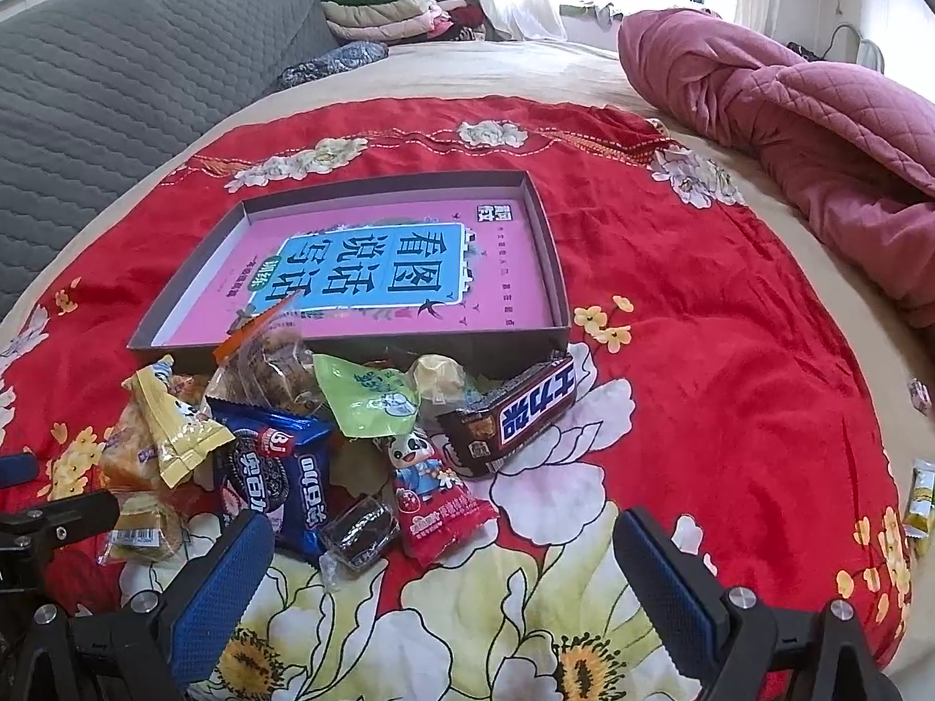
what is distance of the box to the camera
~30.5 cm
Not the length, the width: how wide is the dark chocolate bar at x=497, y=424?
~3.0 cm
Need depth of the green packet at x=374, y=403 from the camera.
~17.5 cm
